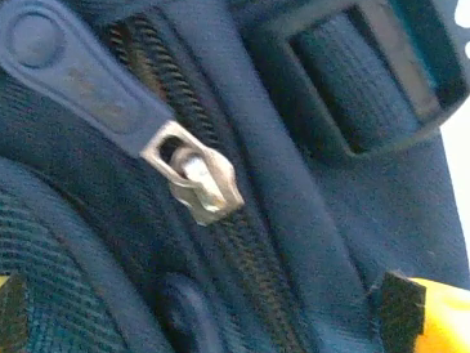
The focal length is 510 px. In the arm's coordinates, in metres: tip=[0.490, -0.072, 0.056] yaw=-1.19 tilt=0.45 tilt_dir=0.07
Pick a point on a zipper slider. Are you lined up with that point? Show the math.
Zipper slider: at (200, 178)
Going straight down, the gripper lands at: (206, 305)
Offset right in the image ~ -0.002 m
Offset up in the image ~ 0.025 m
Image right, in the arm's axes = (cos(yaw), sin(yaw)) = (cos(-1.19), sin(-1.19)) = (0.372, -0.928)
Image up, in the arm's axes = (-sin(yaw), cos(yaw)) = (0.928, 0.372)
Move = offset right * image right + offset up * image up = -0.002 * (0.372, -0.928) + 0.025 * (0.928, 0.372) = (0.022, 0.011) m
New position = tip + move = (0.490, -0.072) + (0.022, 0.011) = (0.512, -0.061) m
Length of the move = sqrt(0.022**2 + 0.011**2) = 0.025 m
Lined up (within 0.02 m)? 0.025 >= 0.02, so no
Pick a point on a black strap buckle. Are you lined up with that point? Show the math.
Black strap buckle: at (390, 59)
Going straight down, the gripper lands at: (206, 305)
Offset right in the image ~ 0.036 m
Offset up in the image ~ 0.045 m
Image right, in the arm's axes = (cos(yaw), sin(yaw)) = (cos(-1.19), sin(-1.19)) = (0.372, -0.928)
Image up, in the arm's axes = (-sin(yaw), cos(yaw)) = (0.928, 0.372)
Move = offset right * image right + offset up * image up = 0.036 * (0.372, -0.928) + 0.045 * (0.928, 0.372) = (0.055, -0.017) m
New position = tip + move = (0.490, -0.072) + (0.055, -0.017) = (0.545, -0.089) m
Length of the move = sqrt(0.055**2 + (-0.017)**2) = 0.058 m
Lined up (within 0.02 m)? 0.058 >= 0.02, so no
